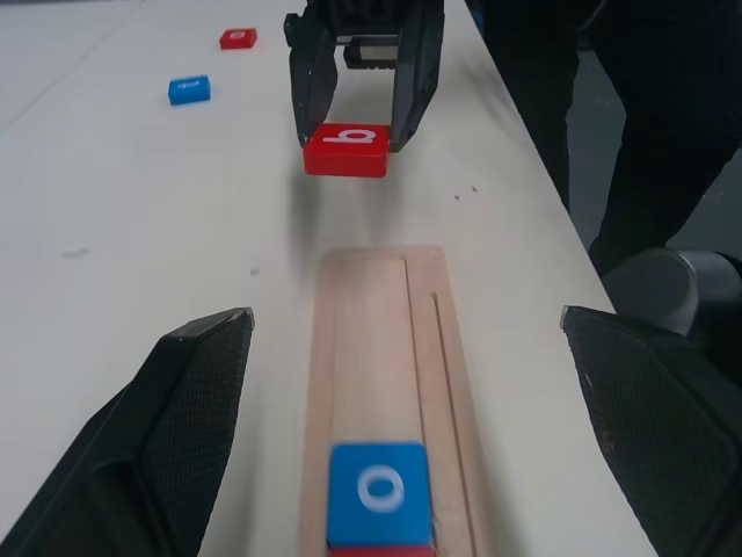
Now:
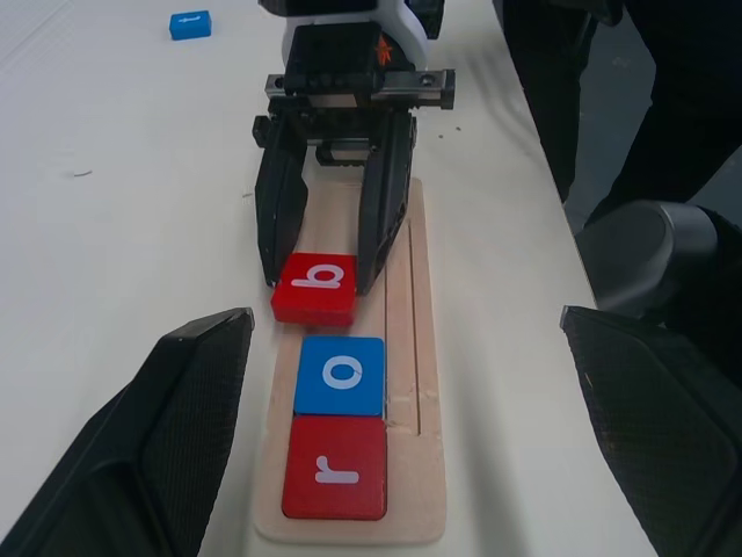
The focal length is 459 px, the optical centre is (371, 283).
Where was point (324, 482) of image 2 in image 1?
out of view
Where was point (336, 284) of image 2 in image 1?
moved
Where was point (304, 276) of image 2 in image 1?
moved
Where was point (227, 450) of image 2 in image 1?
on the gripper
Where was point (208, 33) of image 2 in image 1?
[207, 97]
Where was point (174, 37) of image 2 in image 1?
[173, 102]
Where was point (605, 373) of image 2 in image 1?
on the gripper
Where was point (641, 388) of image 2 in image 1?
on the gripper
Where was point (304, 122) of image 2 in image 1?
moved
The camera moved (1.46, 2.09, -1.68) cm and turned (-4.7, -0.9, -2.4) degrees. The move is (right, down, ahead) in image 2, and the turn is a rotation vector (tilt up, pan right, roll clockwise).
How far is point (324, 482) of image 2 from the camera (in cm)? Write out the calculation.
Same point in image 1: out of view, so can't triangulate
Depth ≈ 14.0 cm
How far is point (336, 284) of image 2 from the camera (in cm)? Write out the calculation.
Same point in image 1: it moved, so can't triangulate
Depth ≈ 17.2 cm
